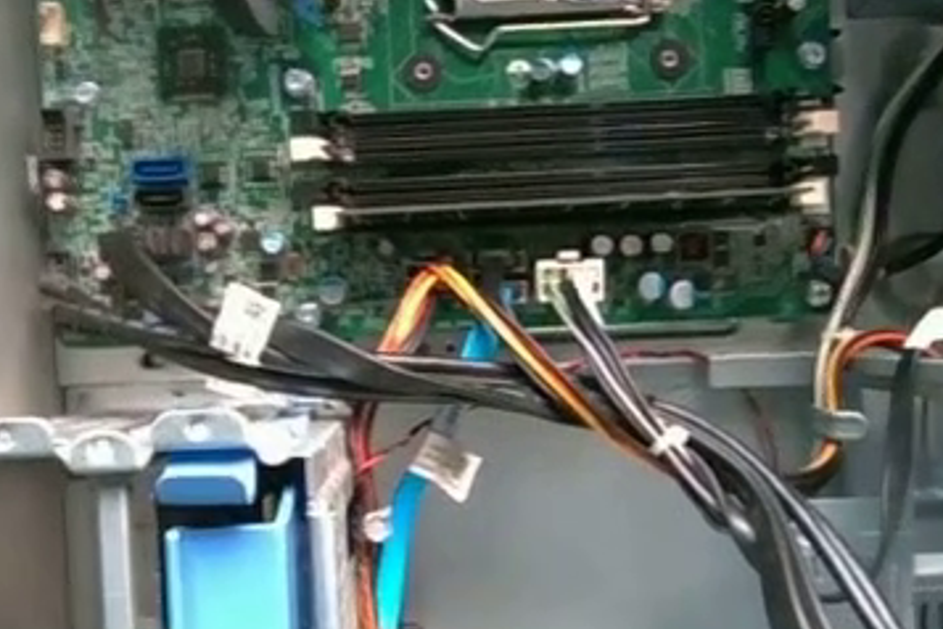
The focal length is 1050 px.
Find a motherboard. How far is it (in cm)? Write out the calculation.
Pixel: (392, 3)
Opposite edges: (38, 39), (830, 39)
Apparent span = 830 − 38 = 792 px
Physical span ≈ 24.2 cm
Depth = focal length × physical span ÷ apparent span = 1050 × 24.2 ÷ 792 = 32.1 cm
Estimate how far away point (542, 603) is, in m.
0.349
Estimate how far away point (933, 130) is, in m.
0.320
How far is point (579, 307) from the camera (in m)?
0.286
